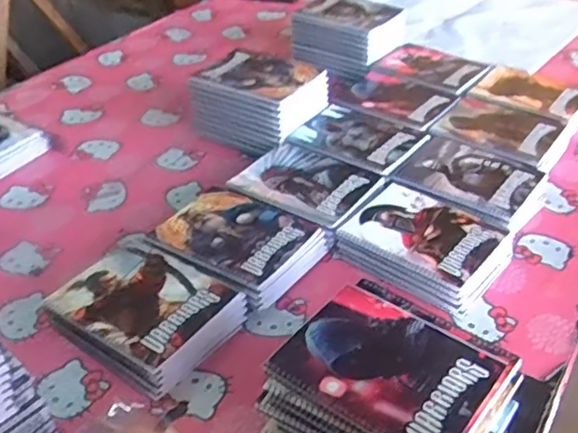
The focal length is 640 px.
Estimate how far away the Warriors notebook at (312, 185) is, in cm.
99.3
